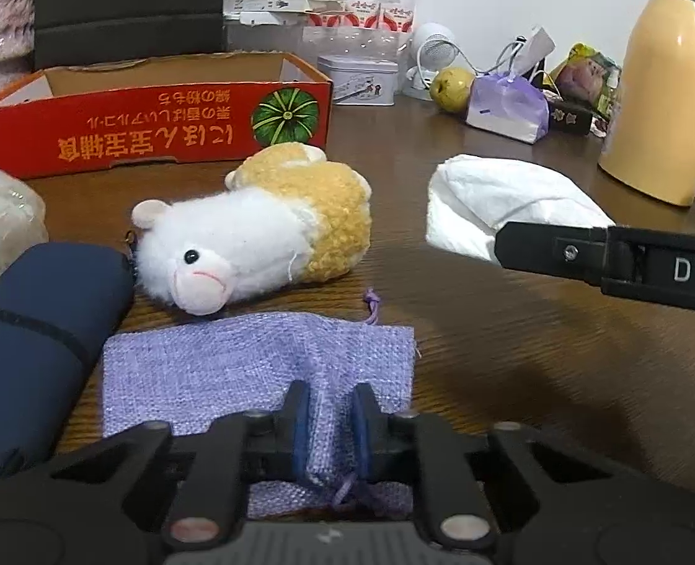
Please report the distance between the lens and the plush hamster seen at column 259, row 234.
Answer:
~0.199 metres
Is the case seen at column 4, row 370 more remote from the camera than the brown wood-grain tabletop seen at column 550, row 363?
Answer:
No
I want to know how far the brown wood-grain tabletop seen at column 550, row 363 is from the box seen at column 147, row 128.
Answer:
~0.345 metres
